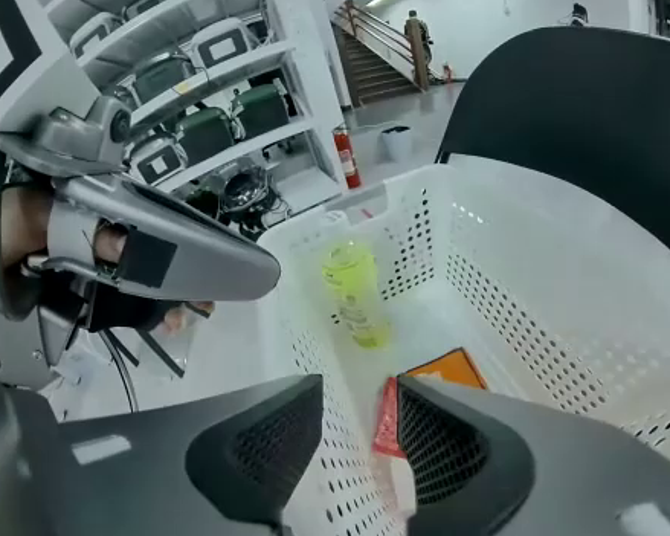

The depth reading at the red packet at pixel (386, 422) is 24.7 cm.
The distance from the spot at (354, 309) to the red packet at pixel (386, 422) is 14.6 cm.
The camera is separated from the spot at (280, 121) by 113.4 cm.
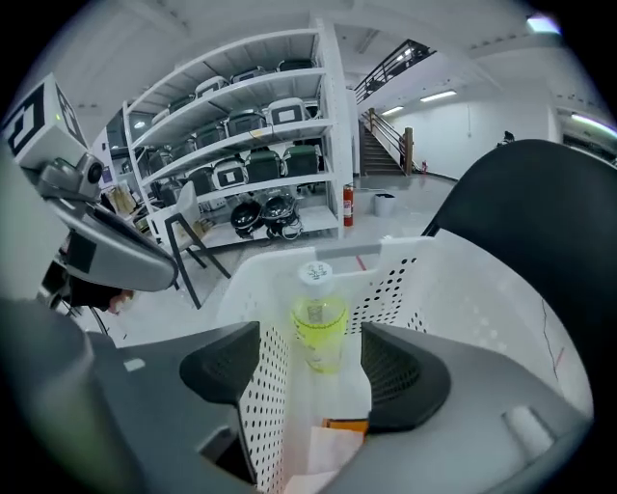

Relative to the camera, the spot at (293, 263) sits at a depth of 17.3 cm.
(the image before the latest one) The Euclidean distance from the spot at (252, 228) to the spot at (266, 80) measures 130.3 cm.
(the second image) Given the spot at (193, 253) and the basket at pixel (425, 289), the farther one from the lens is the spot at (193, 253).
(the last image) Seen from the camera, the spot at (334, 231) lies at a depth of 154.5 cm.
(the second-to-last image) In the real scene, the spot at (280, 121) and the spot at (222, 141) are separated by 33.3 cm, point to point.
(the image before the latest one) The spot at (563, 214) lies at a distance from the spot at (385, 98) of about 432.2 cm.
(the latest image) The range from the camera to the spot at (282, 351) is 21.3 cm.
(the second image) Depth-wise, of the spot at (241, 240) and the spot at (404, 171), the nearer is the spot at (241, 240).
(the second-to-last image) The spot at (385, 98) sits 336.3 cm from the camera.
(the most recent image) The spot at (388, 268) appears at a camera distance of 17.7 cm.
